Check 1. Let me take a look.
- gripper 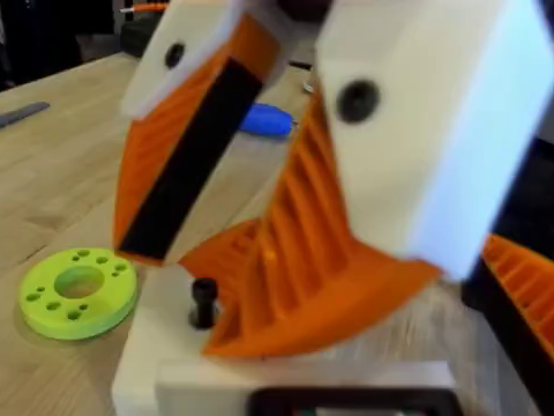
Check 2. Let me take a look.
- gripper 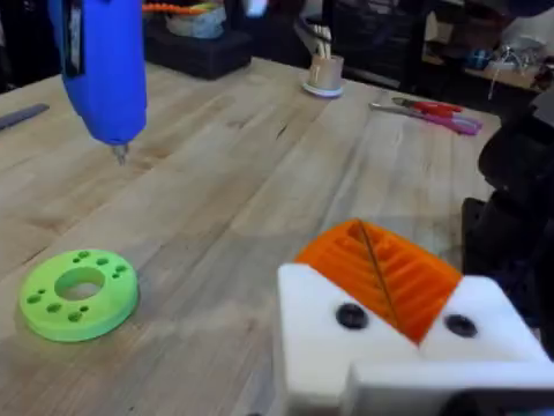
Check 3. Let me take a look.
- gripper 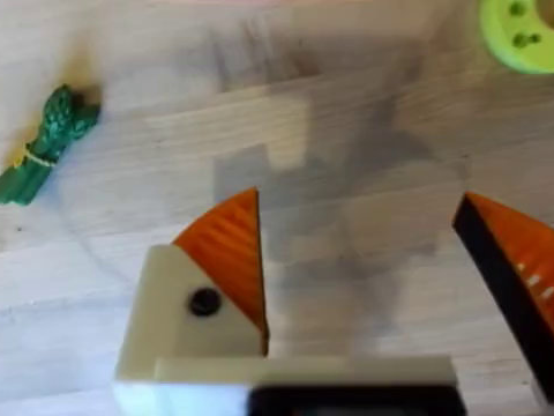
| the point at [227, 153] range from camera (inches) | 12.2 |
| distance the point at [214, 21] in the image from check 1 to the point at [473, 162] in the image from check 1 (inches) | 4.4 |
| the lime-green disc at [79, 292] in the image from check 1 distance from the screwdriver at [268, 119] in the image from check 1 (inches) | 14.6 |
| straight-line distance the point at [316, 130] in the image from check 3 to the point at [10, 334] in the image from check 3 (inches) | 11.3 |
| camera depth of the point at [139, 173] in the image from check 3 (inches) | 12.3 |
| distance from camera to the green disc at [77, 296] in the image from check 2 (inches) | 13.5 |
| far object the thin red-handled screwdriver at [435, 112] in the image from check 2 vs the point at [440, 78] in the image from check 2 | point at [440, 78] in the image from check 2 |
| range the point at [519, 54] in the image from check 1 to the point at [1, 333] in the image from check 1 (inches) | 14.1 |
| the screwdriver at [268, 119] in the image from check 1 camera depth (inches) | 24.2 |
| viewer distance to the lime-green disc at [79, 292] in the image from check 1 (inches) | 13.5 |
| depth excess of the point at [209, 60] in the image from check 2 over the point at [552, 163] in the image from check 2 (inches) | 15.8 |
